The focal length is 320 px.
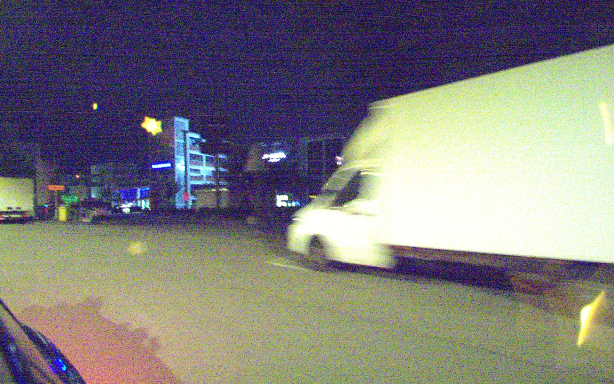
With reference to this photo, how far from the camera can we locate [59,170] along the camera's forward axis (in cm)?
3167

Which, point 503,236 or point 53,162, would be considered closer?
point 503,236

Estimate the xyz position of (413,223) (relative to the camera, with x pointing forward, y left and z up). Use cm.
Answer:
(508, -177, -51)

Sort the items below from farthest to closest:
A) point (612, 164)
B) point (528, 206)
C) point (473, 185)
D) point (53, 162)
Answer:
point (53, 162), point (473, 185), point (528, 206), point (612, 164)

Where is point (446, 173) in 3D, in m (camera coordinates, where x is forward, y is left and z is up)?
(4.79, -2.17, 0.25)

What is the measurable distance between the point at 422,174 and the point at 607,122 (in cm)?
217

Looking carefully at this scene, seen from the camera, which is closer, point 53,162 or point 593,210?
point 593,210

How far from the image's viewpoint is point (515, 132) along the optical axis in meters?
4.23

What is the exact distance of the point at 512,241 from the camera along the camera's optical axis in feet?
13.8

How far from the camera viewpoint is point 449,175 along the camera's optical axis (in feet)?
15.6

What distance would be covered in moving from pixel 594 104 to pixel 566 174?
818mm

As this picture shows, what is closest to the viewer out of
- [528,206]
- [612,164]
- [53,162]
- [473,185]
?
[612,164]

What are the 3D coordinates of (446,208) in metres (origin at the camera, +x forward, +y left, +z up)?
(4.77, -2.16, -0.25)

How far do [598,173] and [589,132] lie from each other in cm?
47

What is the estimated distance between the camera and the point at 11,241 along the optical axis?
474 inches

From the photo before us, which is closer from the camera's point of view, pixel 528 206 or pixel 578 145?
pixel 578 145

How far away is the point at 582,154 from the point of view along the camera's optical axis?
377 centimetres

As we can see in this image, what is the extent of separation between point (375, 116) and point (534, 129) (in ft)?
7.82

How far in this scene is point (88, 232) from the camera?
15.8 metres

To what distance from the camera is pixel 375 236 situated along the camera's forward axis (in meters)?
5.64

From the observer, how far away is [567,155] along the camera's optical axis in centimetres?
387

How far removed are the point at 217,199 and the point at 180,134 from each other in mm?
45755

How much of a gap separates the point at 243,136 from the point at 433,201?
29902 mm
